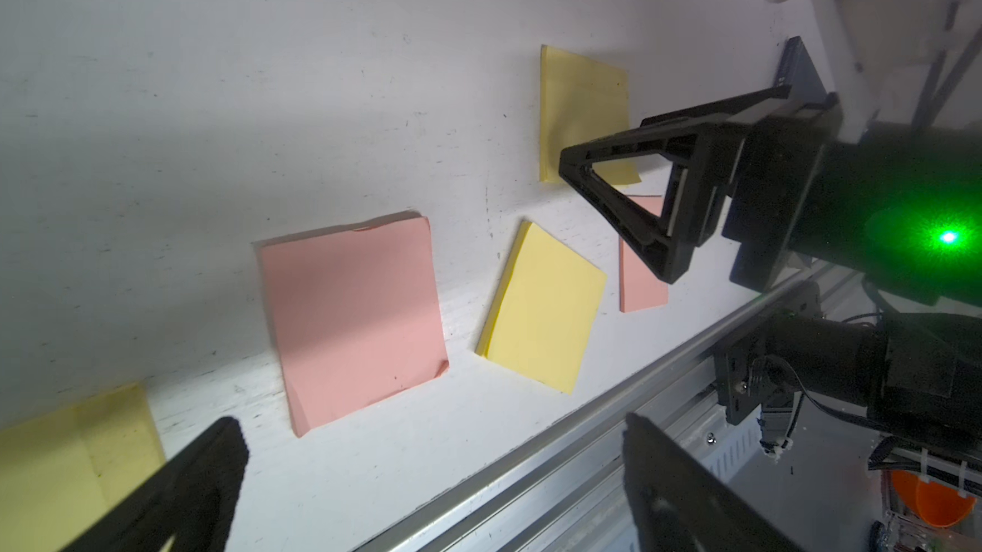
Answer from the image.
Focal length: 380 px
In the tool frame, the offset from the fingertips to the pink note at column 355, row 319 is 3.9 cm to the left, 2.5 cm down and 7.2 cm forward.
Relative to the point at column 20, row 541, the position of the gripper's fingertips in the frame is higher.
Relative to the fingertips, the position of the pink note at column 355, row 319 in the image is higher.
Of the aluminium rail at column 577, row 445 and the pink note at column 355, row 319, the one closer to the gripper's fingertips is the pink note.
